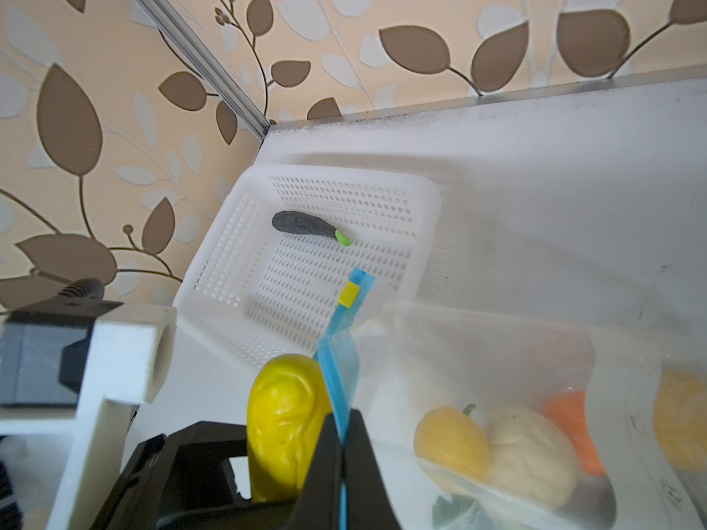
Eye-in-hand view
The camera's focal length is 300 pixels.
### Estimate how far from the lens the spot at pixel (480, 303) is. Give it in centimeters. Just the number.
36.0

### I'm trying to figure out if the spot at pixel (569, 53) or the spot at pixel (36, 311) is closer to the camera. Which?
spot at pixel (36, 311)

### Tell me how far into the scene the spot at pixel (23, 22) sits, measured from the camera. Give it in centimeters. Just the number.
40.4

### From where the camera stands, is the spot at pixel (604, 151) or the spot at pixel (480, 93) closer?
spot at pixel (604, 151)

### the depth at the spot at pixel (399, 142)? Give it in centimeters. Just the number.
51.2

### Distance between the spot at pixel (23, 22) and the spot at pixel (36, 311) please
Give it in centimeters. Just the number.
58.7

